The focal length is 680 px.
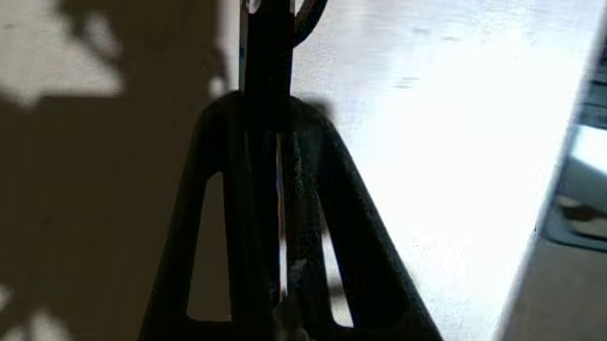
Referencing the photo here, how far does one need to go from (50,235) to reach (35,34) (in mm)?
92

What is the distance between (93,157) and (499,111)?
170 mm

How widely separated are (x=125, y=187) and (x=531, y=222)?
0.545 feet

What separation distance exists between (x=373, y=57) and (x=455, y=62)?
0.102 feet

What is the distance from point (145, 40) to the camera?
0.29 metres

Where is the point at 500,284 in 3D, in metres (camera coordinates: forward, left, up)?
(0.281, -0.075, -0.044)

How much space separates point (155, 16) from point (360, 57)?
0.09m

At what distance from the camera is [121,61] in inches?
11.38

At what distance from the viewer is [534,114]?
0.27 meters

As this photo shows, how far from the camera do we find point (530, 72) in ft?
0.90

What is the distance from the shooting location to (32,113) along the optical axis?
295 mm

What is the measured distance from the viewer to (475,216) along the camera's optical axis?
27.8 centimetres

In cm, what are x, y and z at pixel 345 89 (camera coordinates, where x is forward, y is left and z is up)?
(27.4, -1.6, 3.3)

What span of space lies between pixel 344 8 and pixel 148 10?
0.08m

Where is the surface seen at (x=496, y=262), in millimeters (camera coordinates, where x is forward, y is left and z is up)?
(280, -74, -36)

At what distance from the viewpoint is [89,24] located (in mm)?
289

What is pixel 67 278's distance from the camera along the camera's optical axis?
0.30 metres

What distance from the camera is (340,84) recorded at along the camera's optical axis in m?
0.27
